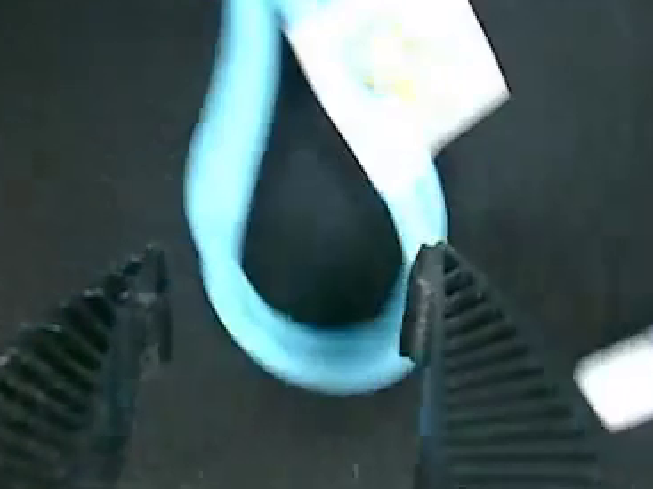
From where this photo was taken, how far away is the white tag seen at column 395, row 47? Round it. The white tag seen at column 395, row 47 is at a depth of 14 centimetres.
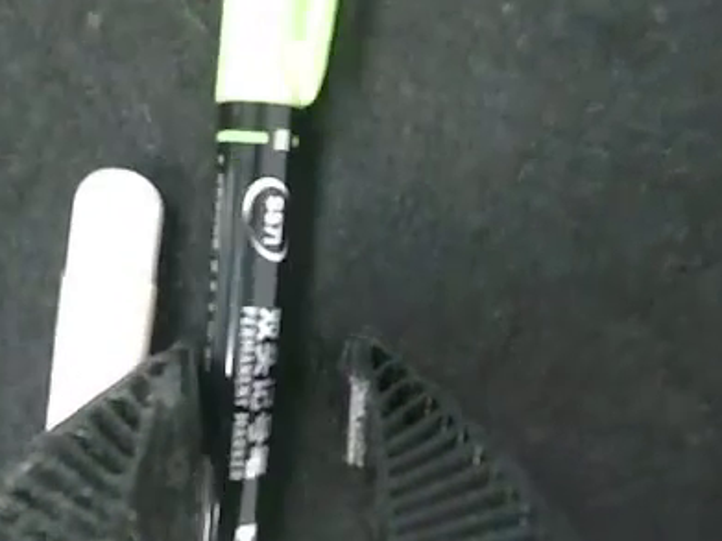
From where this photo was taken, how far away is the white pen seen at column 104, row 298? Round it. The white pen seen at column 104, row 298 is at a depth of 12 centimetres.
